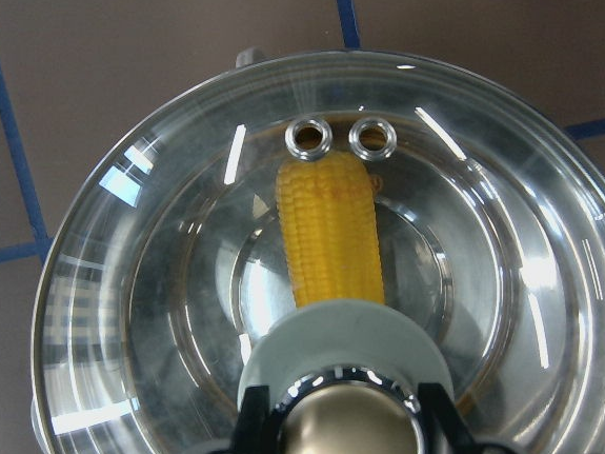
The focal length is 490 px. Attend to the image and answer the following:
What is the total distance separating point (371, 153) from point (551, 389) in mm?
140

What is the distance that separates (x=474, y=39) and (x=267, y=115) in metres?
0.178

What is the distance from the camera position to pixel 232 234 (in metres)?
0.277

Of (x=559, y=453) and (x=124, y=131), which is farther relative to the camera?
(x=124, y=131)

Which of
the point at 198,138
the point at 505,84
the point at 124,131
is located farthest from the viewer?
the point at 124,131

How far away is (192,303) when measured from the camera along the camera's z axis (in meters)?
0.275

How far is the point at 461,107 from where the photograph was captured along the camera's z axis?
7.57 inches

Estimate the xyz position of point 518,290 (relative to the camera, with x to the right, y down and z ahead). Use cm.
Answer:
(11.9, 3.5, 26.6)

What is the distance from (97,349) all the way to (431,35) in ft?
0.868

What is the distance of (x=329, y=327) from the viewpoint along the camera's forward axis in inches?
6.15

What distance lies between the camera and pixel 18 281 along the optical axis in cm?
35.3

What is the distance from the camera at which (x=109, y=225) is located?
0.665 feet

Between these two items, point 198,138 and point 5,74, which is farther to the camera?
point 5,74

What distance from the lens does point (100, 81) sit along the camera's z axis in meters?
0.328

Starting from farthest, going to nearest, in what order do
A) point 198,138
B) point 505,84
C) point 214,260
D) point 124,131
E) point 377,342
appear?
1. point 124,131
2. point 505,84
3. point 214,260
4. point 198,138
5. point 377,342

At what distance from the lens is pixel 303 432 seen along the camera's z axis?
0.133 meters

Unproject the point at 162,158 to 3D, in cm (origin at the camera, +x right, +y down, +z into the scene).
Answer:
(-5.7, -2.8, 20.0)

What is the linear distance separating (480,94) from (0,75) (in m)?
0.314

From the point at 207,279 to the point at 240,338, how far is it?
43 mm

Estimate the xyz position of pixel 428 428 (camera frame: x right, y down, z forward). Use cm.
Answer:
(3.6, 5.7, 13.8)

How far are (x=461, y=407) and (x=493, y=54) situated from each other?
0.719 ft

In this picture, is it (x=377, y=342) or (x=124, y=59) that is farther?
(x=124, y=59)

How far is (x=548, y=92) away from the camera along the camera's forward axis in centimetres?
31.0
